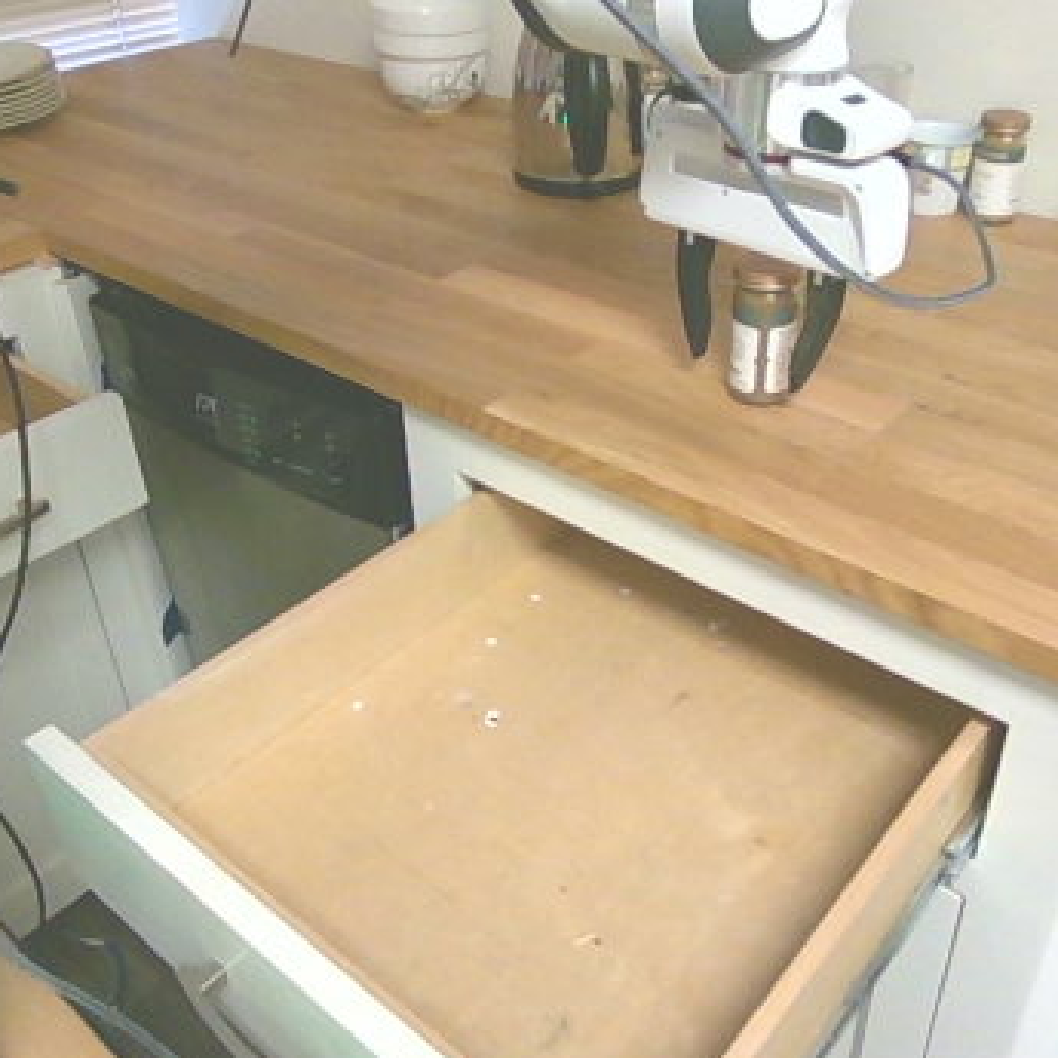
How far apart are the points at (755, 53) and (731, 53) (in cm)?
1.5
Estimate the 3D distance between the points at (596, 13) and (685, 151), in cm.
16.0
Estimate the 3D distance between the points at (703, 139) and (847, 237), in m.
0.125
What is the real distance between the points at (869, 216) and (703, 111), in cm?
15.2
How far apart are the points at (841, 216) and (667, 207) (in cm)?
14.3
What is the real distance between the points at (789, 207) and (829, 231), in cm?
3.3
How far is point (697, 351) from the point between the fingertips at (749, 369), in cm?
4.2
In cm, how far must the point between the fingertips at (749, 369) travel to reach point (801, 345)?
6.1
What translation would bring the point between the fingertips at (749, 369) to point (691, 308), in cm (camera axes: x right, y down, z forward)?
-4.2, -4.5, 0.5
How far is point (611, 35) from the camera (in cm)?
68.9
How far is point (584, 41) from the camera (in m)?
0.712
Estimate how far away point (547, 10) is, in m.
0.707
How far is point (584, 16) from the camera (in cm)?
69.2
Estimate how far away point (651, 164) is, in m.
0.846
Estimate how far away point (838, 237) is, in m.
0.761
